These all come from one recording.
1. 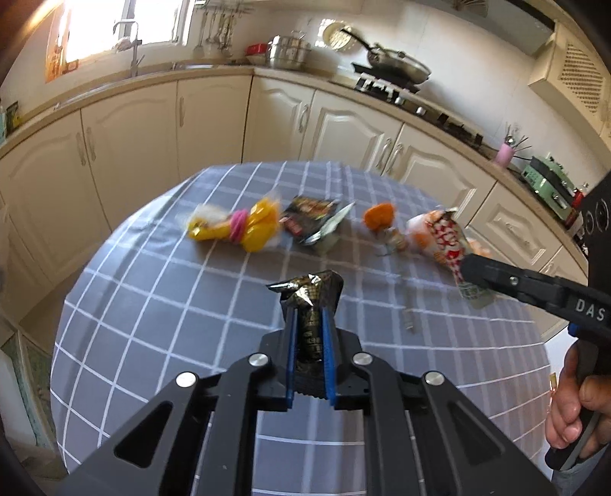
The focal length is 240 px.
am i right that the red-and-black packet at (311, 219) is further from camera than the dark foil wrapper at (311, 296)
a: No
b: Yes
b
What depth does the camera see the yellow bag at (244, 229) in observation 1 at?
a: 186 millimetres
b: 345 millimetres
a
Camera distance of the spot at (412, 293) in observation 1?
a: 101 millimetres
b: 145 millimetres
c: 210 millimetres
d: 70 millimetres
c
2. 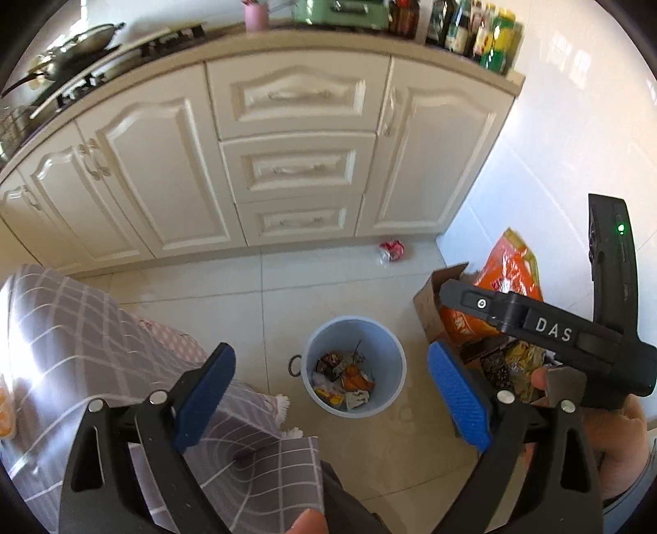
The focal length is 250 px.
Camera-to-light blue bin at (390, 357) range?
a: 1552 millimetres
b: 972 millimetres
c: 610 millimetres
c
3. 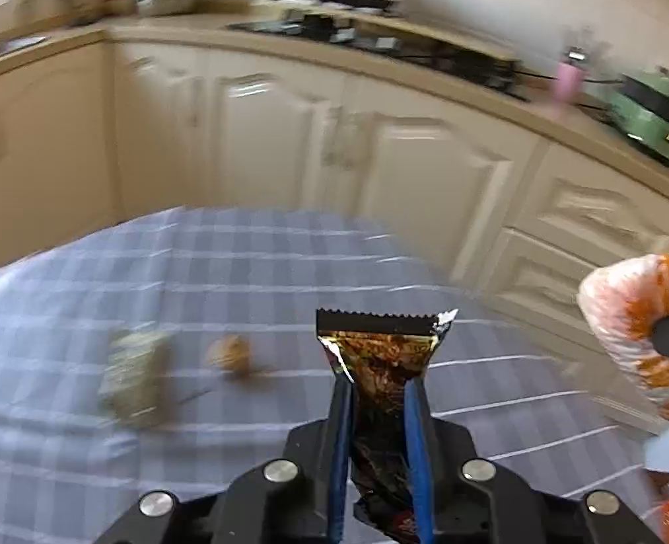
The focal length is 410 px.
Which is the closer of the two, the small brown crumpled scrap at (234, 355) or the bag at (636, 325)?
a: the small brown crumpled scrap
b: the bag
b
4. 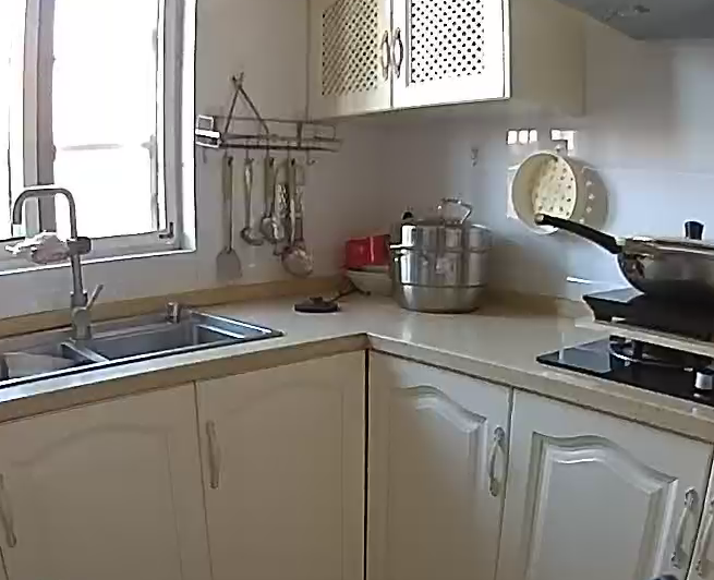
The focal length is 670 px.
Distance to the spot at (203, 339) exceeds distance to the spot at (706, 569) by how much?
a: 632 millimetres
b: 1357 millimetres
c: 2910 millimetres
a
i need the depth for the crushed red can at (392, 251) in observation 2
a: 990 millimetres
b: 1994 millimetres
a
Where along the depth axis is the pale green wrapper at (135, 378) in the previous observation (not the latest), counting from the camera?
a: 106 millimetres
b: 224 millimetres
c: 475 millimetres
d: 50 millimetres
b
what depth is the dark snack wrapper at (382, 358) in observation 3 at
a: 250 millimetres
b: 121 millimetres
b
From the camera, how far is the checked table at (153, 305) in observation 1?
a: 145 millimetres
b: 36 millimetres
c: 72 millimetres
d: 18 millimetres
a
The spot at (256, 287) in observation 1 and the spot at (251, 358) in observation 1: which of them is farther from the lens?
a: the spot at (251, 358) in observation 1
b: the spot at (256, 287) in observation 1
b
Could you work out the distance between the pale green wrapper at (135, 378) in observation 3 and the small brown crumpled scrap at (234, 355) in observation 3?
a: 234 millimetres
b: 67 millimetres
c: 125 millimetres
b
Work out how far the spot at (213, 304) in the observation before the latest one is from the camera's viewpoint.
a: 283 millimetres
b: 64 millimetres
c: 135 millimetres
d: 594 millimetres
a
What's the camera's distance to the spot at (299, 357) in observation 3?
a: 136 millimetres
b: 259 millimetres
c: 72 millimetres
b
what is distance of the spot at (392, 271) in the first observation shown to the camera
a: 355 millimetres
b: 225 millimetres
b
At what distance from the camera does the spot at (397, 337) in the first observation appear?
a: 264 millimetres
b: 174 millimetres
b
